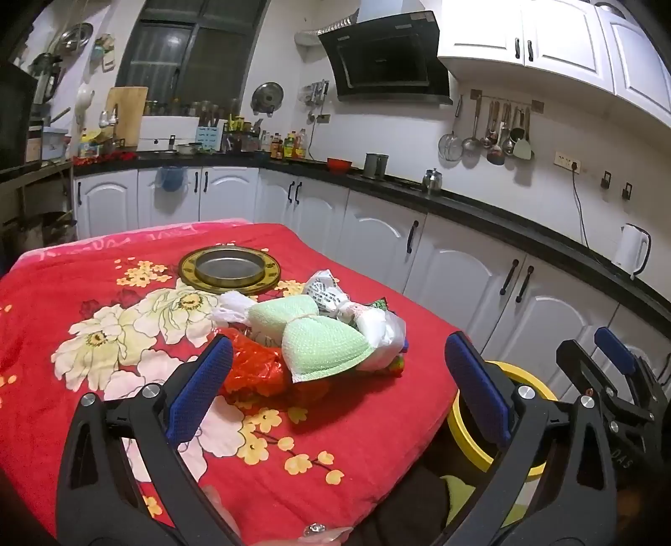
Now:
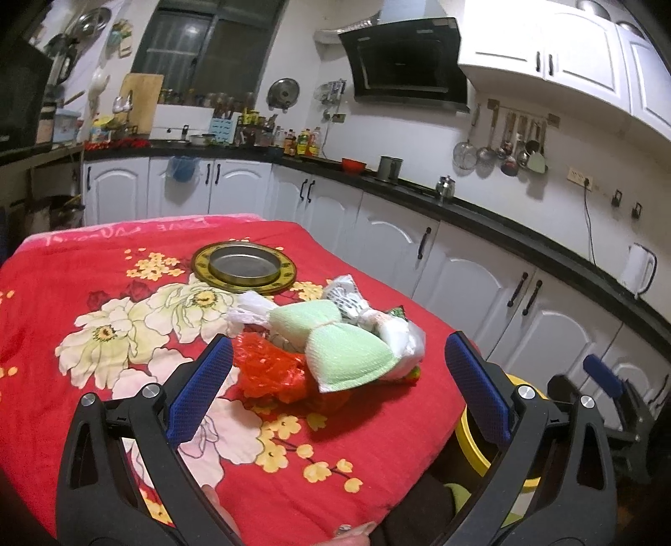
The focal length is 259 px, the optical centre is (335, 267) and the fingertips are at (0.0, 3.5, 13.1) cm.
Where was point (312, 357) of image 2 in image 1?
[286, 349]
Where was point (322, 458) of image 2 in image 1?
[303, 450]
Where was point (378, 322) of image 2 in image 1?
[355, 313]
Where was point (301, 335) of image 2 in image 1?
[278, 329]
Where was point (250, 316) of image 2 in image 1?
[231, 314]
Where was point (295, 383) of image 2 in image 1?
[272, 376]
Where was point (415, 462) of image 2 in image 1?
[401, 453]
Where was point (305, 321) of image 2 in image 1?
[281, 315]
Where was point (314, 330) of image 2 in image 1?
[289, 323]
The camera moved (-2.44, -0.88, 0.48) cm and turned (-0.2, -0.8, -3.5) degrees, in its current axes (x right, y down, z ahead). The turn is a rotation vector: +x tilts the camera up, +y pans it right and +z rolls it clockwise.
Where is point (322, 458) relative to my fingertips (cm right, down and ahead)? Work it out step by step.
Match in image 1: (303, 450)
Lens distortion: too large to triangulate
Depth by eye ≈ 18.5 cm
Right of the camera ≈ -1.1 cm
Down from the camera ≈ 17.1 cm
Offset = (right, down, depth) - fingertips = (-1.1, 17.1, 18.5) - (0.0, 3.5, 13.1) = (-1.1, 13.6, 5.4) cm
Between the fingers? no
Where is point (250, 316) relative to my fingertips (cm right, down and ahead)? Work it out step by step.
Match in image 1: (231, 314)
Lens distortion: too large to triangulate
Depth by eye ≈ 29.0 cm
Right of the camera ≈ -10.1 cm
Down from the camera ≈ 5.7 cm
Offset = (right, down, depth) - fingertips = (-10.1, 5.7, 29.0) - (0.0, 3.5, 13.1) = (-10.1, 2.2, 15.9) cm
Between the fingers? no
